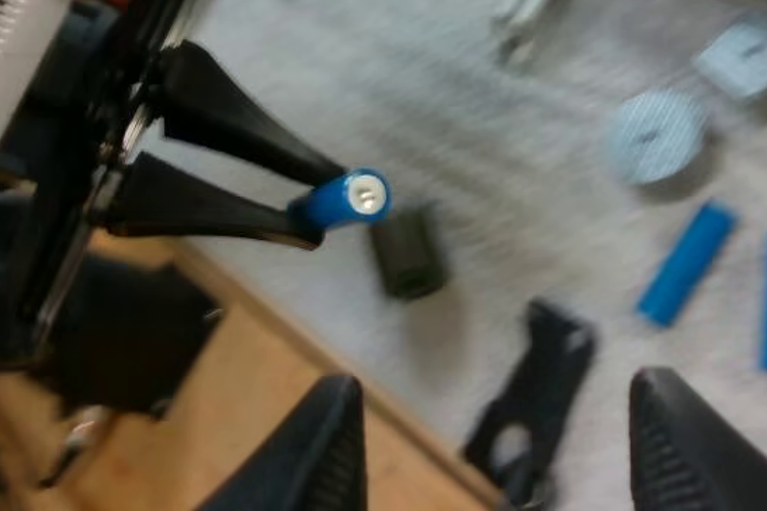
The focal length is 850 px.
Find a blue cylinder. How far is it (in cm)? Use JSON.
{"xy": [697, 250], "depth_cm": 39.6}
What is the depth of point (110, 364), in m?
0.528
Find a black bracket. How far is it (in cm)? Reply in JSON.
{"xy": [534, 402], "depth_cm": 41.4}
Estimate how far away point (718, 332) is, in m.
0.391
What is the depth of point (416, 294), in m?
0.482
